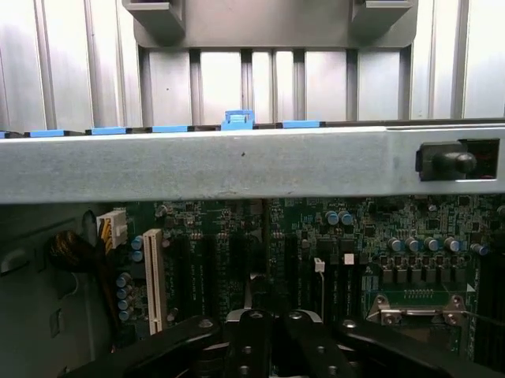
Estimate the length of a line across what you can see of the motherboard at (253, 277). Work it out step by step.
Actual size ≈ 27.1 cm
Edges: (117, 277), (478, 277)
Size in pixels = 478 - 117 = 361 px
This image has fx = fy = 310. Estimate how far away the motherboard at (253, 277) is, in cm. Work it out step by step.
Distance = focal length × actual size / size in pixels = 310 × 27.1 / 361 = 23.3 cm
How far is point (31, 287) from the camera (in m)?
0.166
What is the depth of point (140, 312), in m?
0.244
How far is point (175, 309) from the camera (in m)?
0.241
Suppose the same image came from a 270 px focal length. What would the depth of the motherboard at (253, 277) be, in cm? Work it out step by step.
Distance = focal length × actual size / size in pixels = 270 × 27.1 / 361 = 20.3 cm
